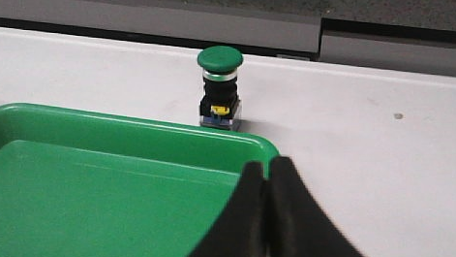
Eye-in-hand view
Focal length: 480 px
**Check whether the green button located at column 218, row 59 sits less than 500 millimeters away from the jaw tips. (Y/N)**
Y

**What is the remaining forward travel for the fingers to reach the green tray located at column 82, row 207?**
Approximately 18.8 centimeters.

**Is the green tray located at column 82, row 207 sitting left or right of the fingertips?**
Left, judging by the image.

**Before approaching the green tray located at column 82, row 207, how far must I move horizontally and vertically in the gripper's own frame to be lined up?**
Go 13.4 centimeters left and 14.5 centimeters down.

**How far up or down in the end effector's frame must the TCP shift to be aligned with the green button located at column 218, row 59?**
Go 6.2 centimeters down.

